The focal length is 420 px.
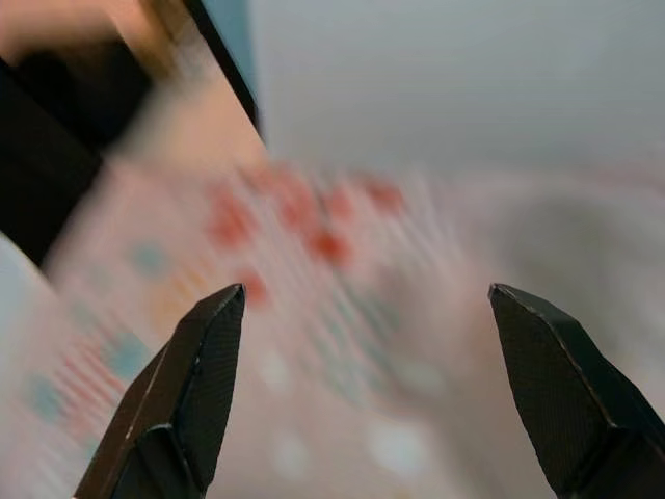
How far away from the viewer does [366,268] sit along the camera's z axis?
0.711 feet

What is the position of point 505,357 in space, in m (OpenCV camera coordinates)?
(0.043, 0.028, 0.104)

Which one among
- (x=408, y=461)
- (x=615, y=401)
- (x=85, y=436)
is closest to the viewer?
(x=615, y=401)

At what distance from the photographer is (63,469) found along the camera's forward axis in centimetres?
20.3

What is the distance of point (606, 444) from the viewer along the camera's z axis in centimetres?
6.7

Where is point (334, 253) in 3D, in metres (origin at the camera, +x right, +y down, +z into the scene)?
(0.000, 0.005, 0.231)

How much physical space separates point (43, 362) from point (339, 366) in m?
0.185

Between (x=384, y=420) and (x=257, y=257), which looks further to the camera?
(x=257, y=257)

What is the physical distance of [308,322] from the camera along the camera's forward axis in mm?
203

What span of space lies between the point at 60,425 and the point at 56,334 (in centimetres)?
6.3

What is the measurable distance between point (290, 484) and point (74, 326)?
0.176 meters

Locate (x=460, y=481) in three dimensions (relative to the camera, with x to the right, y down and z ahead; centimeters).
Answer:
(4.2, 7.9, 14.0)

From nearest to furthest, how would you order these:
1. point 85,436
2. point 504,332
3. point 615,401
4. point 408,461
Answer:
1. point 615,401
2. point 504,332
3. point 408,461
4. point 85,436

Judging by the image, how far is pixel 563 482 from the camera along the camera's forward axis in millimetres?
78

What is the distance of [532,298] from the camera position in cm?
9.6

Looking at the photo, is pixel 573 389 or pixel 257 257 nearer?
pixel 573 389

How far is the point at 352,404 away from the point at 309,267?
8.0cm

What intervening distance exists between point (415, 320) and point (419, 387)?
31 millimetres

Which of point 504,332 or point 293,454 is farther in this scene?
point 293,454

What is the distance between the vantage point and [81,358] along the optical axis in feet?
0.782

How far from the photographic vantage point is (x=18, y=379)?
245 mm

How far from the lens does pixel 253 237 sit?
25.8cm

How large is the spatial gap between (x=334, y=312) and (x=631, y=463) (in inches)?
5.69
